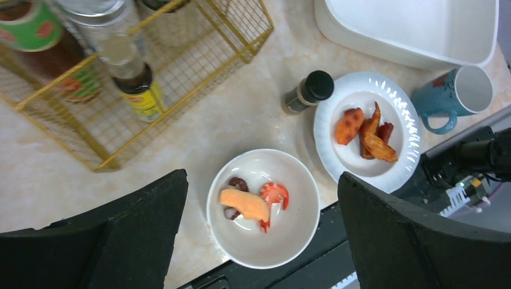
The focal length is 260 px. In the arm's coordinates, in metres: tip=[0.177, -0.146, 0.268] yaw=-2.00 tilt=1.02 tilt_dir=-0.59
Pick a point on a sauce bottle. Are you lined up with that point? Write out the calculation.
Sauce bottle: at (45, 47)
Going straight down, the gripper lands at: (221, 178)
Error right in the picture ~ -0.156 m
Error up in the picture ~ 0.103 m
Picture right, in the arm's axes = (cos(yaw), sin(yaw)) = (cos(-2.00), sin(-2.00)) = (-0.416, -0.909)
Picture up, in the arm's axes = (-sin(yaw), cos(yaw)) = (0.909, -0.416)
Move = error right * picture right + error up * picture up = -0.156 * (-0.416, -0.909) + 0.103 * (0.909, -0.416) = (0.159, 0.099) m
New position = tip + move = (0.177, -0.146) + (0.159, 0.099) = (0.336, -0.047) m
Distance to move = sqrt(0.159**2 + 0.099**2) = 0.187 m
Lined up (within 0.02 m)? 0.187 >= 0.02, so no
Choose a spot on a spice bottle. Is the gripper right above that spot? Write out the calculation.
Spice bottle: at (313, 90)
Going straight down, the gripper lands at: (221, 178)
Error right in the picture ~ 0.110 m
Error up in the picture ~ 0.113 m
Picture right, in the arm's axes = (cos(yaw), sin(yaw)) = (cos(-2.00), sin(-2.00)) = (-0.416, -0.909)
Picture up, in the arm's axes = (-sin(yaw), cos(yaw)) = (0.909, -0.416)
Move = error right * picture right + error up * picture up = 0.110 * (-0.416, -0.909) + 0.113 * (0.909, -0.416) = (0.057, -0.147) m
New position = tip + move = (0.177, -0.146) + (0.057, -0.147) = (0.234, -0.293) m
Distance to move = sqrt(0.057**2 + (-0.147)**2) = 0.158 m
Lined up (within 0.02 m)? 0.158 >= 0.02, so no
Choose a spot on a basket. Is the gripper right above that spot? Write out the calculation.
Basket: at (96, 129)
Going straight down, the gripper lands at: (221, 178)
Error right in the picture ~ -0.169 m
Error up in the picture ~ 0.068 m
Picture right, in the arm's axes = (cos(yaw), sin(yaw)) = (cos(-2.00), sin(-2.00)) = (-0.416, -0.909)
Picture up, in the arm's axes = (-sin(yaw), cos(yaw)) = (0.909, -0.416)
Move = error right * picture right + error up * picture up = -0.169 * (-0.416, -0.909) + 0.068 * (0.909, -0.416) = (0.132, 0.125) m
New position = tip + move = (0.177, -0.146) + (0.132, 0.125) = (0.309, -0.021) m
Distance to move = sqrt(0.132**2 + 0.125**2) = 0.182 m
Lined up (within 0.02 m)? 0.182 >= 0.02, so no
